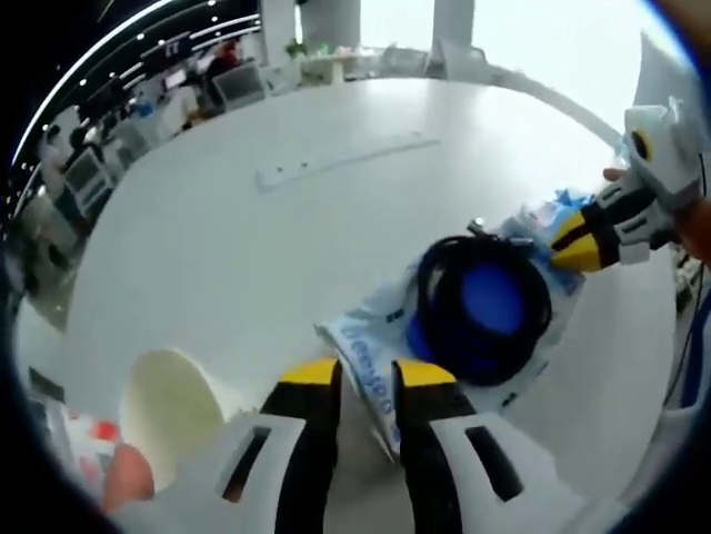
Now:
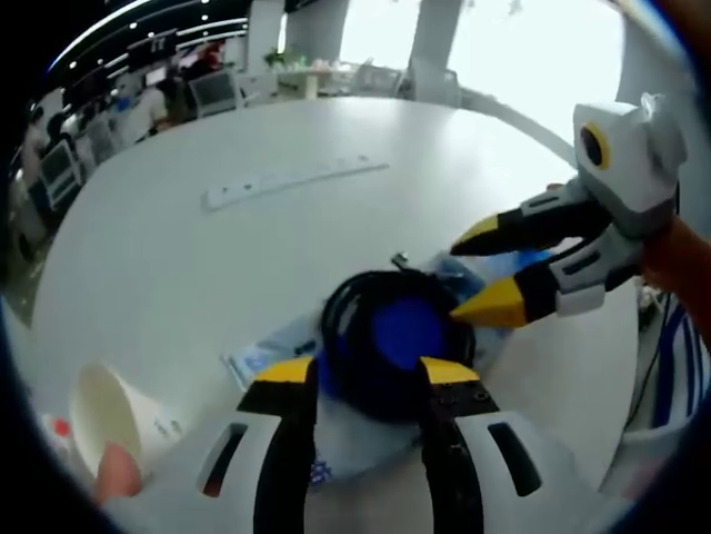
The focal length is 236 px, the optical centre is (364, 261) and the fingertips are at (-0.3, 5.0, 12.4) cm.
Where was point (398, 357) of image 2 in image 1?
[487, 321]
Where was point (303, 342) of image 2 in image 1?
[394, 309]
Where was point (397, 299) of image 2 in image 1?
[480, 265]
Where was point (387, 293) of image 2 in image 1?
[471, 258]
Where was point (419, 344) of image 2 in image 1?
[502, 309]
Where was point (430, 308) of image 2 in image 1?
[507, 275]
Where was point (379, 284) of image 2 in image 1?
[464, 250]
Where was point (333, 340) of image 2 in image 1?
[425, 306]
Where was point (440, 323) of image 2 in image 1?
[517, 289]
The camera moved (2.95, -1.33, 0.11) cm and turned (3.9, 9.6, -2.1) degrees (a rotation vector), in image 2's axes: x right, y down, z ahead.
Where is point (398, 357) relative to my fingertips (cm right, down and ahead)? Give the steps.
Match in image 1: (487, 321)
Lens distortion: too large to triangulate
Estimated depth: about 15.3 cm
Right of the camera: about 2.3 cm
Down from the camera: about 6.7 cm
From the fingertips = (right, down, depth) - fingertips = (2.3, 6.7, 15.3) - (-0.3, 5.0, 12.4) = (2.6, 1.7, 2.9) cm
If I closed now, would that point be between the fingertips? no
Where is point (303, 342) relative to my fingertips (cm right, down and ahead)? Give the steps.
Match in image 1: (394, 309)
Lens distortion: too large to triangulate
Estimated depth: about 15.4 cm
Right of the camera: about -4.3 cm
Down from the camera: about 5.6 cm
From the fingertips = (right, down, depth) - fingertips = (-4.3, 5.6, 15.4) - (-0.3, 5.0, 12.4) = (-4.0, 0.6, 3.0) cm
If I closed now, would that point be between the fingertips? no
